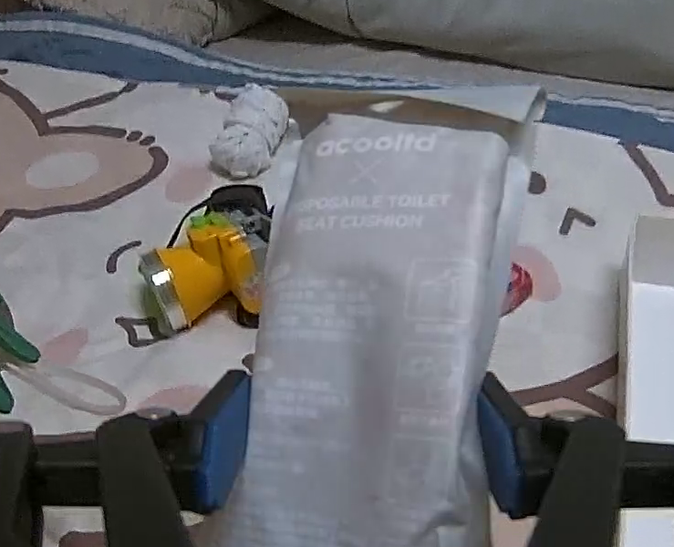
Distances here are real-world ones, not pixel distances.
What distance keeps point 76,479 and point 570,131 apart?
0.473 meters

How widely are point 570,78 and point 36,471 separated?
0.647m

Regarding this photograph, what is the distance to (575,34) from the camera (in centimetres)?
60.2

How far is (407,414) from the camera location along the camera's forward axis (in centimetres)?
12.4

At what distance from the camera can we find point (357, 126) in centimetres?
15.2

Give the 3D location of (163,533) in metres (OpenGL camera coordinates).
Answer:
(-0.018, -0.027, -0.066)

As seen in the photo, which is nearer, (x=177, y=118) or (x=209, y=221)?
(x=209, y=221)

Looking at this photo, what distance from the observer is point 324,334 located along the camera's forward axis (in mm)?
135

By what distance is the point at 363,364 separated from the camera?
130 mm

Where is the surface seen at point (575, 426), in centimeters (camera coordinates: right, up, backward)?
(3.5, -2.3, -9.4)

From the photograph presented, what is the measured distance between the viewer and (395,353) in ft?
0.419

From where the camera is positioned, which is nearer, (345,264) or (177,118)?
(345,264)

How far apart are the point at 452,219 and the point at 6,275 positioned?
1.271ft

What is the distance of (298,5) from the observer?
0.665m

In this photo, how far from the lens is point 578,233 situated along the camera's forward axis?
433 millimetres

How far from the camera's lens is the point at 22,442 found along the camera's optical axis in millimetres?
83

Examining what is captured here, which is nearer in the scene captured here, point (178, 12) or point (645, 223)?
point (645, 223)

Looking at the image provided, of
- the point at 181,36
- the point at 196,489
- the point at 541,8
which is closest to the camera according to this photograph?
the point at 196,489

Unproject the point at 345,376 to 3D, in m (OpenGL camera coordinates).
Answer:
(0.002, -0.020, -0.130)

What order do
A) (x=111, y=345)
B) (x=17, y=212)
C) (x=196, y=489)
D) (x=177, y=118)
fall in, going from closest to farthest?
(x=196, y=489)
(x=111, y=345)
(x=17, y=212)
(x=177, y=118)

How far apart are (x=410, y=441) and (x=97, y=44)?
60.7 cm

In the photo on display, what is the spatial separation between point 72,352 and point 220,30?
463 millimetres

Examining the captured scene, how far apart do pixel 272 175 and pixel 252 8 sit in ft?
1.062
